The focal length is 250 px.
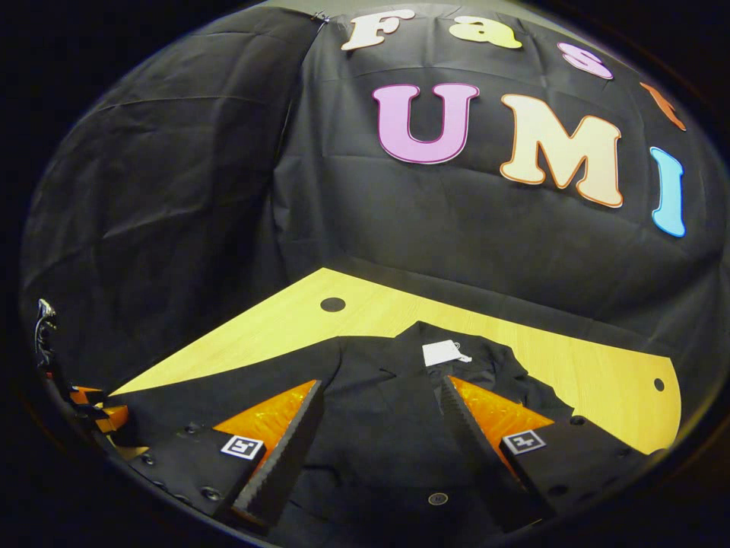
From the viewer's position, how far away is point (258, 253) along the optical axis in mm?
852

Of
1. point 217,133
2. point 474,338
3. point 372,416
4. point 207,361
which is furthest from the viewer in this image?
point 217,133

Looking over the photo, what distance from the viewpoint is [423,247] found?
0.708 meters

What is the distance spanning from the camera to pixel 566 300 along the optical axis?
1.761 feet

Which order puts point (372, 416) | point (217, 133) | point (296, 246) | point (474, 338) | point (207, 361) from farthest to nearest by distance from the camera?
point (296, 246), point (217, 133), point (474, 338), point (207, 361), point (372, 416)

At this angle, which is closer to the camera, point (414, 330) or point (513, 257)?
point (414, 330)

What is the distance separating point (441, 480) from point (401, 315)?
0.362 meters

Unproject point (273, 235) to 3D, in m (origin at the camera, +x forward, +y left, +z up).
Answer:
(0.882, 0.339, 0.168)

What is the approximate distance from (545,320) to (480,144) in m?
0.588

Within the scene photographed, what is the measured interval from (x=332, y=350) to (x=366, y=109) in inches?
29.47

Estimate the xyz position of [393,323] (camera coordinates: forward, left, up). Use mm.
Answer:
(462, -54, -105)

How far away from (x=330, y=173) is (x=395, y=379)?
71.4 cm

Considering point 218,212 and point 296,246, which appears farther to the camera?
point 296,246

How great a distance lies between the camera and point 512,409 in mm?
87

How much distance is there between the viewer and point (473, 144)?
1.732 feet

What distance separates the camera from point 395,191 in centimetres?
68.6

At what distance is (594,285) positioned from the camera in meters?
0.474

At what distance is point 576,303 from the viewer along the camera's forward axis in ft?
1.709

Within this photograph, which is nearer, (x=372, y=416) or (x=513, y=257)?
(x=372, y=416)

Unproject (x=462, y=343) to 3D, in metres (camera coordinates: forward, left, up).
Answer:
(0.386, -0.165, -0.130)

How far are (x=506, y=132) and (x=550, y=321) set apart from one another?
0.612 m

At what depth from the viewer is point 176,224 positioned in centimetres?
55.6

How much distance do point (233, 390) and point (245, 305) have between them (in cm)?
64.8
